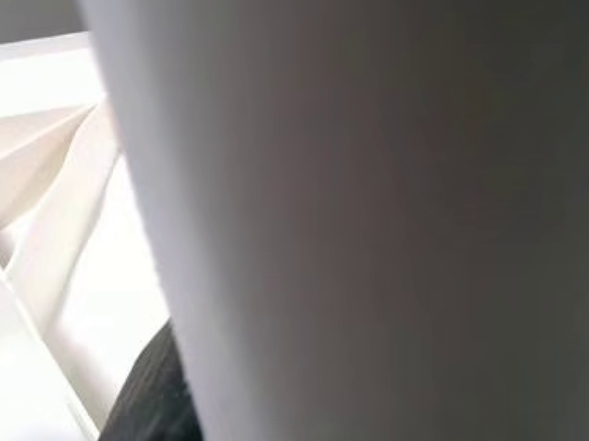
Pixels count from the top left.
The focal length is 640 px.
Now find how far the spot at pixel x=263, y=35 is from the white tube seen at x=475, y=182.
Approx. 1.9cm

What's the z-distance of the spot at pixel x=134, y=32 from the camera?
Approx. 5.6cm

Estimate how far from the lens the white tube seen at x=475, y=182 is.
Approx. 4.7cm

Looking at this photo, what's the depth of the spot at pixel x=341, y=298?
Approx. 5.4cm

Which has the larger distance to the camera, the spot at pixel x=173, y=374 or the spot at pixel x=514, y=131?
The spot at pixel x=173, y=374

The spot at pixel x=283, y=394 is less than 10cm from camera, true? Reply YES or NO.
YES

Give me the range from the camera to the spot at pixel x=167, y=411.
Approx. 6.4cm

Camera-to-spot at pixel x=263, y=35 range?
Approx. 4.7cm

